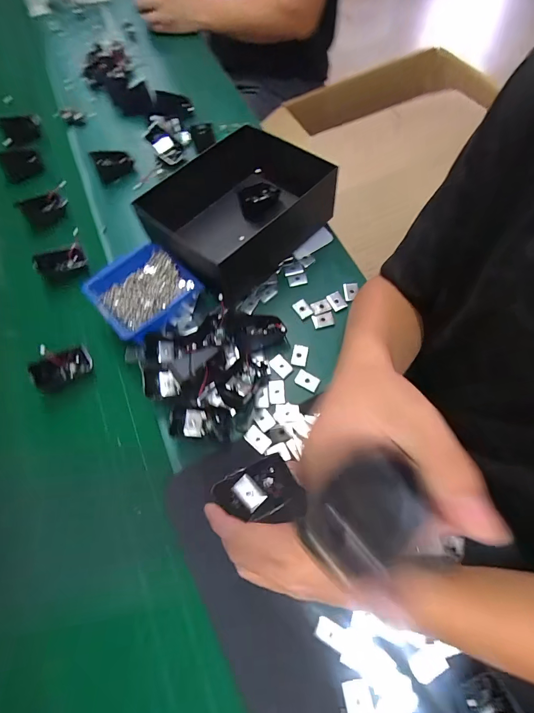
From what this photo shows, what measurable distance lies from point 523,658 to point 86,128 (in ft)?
3.157

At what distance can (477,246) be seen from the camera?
0.245m

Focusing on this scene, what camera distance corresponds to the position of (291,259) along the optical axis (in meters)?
0.513

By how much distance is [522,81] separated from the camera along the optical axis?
20.3 cm

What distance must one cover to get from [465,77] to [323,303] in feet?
4.025

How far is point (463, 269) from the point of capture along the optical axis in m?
0.263

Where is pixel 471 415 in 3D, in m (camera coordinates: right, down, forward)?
(0.188, 0.054, 0.314)

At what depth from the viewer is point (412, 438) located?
6.41 inches

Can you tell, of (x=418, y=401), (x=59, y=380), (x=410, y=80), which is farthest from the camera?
(x=410, y=80)

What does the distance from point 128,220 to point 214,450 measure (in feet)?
1.507

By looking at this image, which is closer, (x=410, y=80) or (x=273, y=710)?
(x=273, y=710)

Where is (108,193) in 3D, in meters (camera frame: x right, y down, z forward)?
(-0.272, -0.279, 0.579)

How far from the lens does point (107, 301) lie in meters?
0.460

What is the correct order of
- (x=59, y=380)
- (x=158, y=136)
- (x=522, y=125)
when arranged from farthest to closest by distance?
(x=158, y=136) → (x=59, y=380) → (x=522, y=125)

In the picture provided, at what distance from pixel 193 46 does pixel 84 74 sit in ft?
0.805

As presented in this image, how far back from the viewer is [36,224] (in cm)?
58.8

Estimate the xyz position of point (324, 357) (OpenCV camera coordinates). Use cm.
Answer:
(7.7, 0.2, 45.7)

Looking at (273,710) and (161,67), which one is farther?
(161,67)

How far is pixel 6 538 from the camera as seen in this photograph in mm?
638

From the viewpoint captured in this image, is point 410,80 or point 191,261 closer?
point 191,261

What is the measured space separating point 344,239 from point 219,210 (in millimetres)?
294

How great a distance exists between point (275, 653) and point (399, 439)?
33.9cm

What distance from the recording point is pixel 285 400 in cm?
43.7
